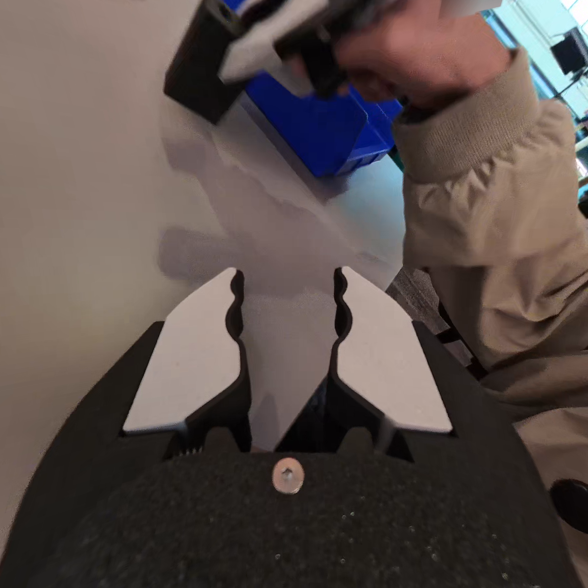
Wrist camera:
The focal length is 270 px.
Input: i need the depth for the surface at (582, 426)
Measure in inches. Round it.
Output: 9 inches
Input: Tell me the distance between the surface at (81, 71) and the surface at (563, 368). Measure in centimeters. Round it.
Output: 52 centimeters
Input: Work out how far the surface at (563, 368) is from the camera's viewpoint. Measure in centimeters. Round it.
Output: 26 centimeters
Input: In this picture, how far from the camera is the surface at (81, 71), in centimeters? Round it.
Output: 23 centimeters
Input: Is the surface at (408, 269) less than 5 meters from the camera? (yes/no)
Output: Yes
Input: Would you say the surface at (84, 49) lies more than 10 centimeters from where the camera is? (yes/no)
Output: Yes
